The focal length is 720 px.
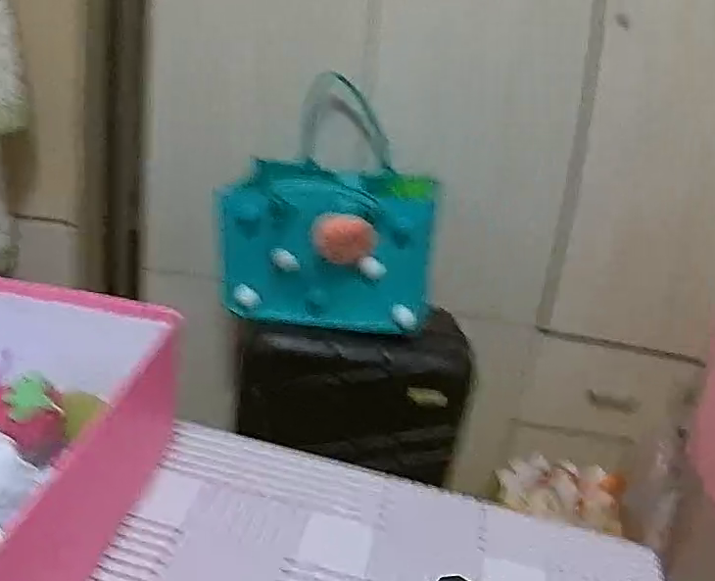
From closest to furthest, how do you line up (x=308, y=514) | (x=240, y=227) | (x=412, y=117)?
(x=308, y=514)
(x=240, y=227)
(x=412, y=117)

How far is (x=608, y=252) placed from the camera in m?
1.201

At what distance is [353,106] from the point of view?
1.123 m

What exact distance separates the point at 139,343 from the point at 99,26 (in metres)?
0.960

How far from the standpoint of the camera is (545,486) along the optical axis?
131.5cm

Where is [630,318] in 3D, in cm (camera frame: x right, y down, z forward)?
(48.9, 3.3, 124.3)

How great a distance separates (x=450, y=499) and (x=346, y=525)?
0.093 m

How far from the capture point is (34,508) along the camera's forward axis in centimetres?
29.3

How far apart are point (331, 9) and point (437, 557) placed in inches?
33.94

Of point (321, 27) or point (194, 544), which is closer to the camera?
point (194, 544)

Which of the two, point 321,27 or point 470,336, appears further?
point 470,336

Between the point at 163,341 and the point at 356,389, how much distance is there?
0.610 meters

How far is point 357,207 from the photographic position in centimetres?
98.6

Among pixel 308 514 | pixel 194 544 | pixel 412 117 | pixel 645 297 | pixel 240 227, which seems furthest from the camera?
pixel 645 297

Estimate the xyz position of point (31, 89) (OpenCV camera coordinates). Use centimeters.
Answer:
(-57.6, -39.3, 122.6)

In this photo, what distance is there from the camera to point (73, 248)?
134.2cm

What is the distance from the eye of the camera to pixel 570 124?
44.42 inches

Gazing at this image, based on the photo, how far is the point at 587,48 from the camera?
42.60 inches

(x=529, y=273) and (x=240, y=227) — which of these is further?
(x=529, y=273)

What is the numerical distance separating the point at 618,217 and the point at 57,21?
1018mm

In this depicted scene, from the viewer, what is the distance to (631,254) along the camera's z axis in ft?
3.939

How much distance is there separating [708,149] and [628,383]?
1.471 feet

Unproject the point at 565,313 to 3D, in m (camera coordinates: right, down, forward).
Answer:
(0.365, 0.028, 1.244)
